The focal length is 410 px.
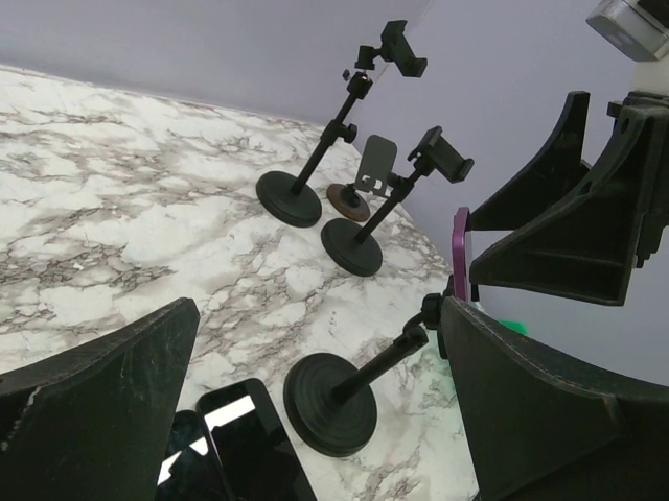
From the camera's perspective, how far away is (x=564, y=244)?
0.224 meters

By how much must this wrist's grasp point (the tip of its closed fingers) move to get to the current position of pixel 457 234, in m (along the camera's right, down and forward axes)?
(0.084, -0.033, 0.116)

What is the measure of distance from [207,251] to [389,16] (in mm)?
607

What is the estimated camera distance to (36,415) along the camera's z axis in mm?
69

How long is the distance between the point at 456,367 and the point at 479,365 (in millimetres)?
22

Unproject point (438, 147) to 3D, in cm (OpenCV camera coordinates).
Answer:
(12.8, -13.8, 52.2)

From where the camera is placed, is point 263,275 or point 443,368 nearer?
point 263,275

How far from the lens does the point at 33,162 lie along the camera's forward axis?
0.433 m

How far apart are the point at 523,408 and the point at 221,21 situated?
695 millimetres

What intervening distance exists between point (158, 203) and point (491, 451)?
0.485 metres

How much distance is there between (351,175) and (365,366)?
526 millimetres

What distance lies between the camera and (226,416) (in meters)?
0.364

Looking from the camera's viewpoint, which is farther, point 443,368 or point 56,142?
point 443,368

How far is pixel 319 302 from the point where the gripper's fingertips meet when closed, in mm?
397

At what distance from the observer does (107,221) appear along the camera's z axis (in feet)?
1.432

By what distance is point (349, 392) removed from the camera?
0.423m

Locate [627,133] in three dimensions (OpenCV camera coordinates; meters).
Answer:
(0.135, -0.057, 0.189)

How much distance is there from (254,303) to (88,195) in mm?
217

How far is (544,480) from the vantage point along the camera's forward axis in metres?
0.076

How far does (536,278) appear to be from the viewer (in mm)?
237

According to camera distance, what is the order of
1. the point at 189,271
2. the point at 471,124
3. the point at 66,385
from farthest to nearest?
1. the point at 471,124
2. the point at 189,271
3. the point at 66,385

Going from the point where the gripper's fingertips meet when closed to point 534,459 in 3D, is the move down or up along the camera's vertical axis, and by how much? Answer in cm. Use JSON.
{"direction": "down", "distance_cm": 2.1}

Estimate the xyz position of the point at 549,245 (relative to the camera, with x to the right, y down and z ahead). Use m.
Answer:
(0.118, -0.006, 0.227)

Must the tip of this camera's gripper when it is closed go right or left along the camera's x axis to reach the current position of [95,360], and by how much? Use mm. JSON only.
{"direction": "left", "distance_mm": 46}

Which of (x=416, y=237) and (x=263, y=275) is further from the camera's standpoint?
(x=416, y=237)

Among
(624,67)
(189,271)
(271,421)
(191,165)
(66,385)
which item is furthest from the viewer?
(624,67)

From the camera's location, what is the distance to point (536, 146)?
0.732 m
